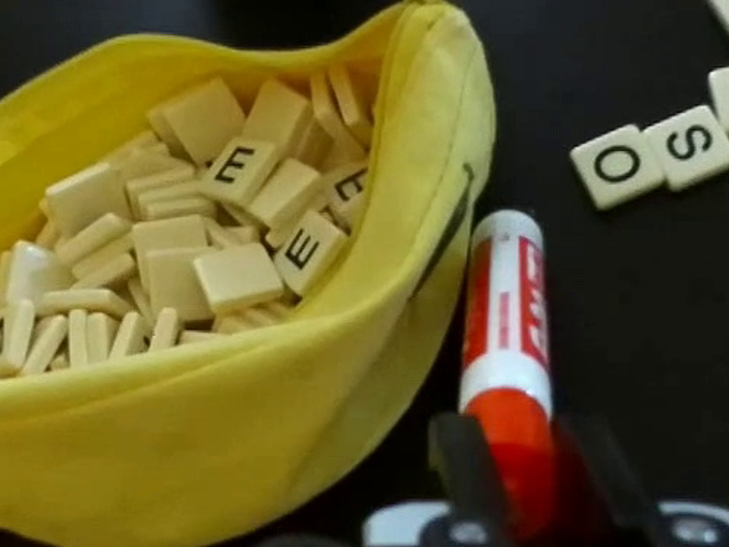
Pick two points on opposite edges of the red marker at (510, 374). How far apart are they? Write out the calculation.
Real size ≈ 1.6 cm
Endpoints: (461, 378), (549, 371)
Apparent size = √((549 − 461)² + (378 − 371)²) = 88 px
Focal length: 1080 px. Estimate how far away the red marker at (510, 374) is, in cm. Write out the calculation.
Distance from the camera = focal length × real size / apparent size = 1080 × 1.6 / 88 = 19.6 cm
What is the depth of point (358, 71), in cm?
27.4
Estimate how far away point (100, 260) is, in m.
0.286
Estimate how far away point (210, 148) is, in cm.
30.2
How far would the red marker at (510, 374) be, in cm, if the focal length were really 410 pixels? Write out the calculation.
Distance from the camera = focal length × real size / apparent size = 410 × 1.6 / 88 = 7.5 cm
